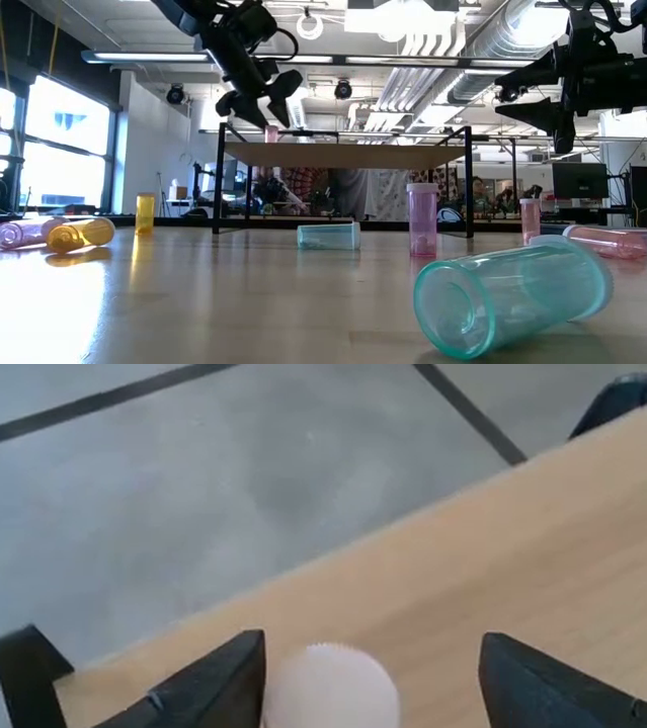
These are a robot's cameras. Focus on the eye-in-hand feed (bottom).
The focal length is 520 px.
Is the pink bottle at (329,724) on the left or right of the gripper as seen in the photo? Left
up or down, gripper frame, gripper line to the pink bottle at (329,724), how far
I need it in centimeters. 0.5 centimeters down
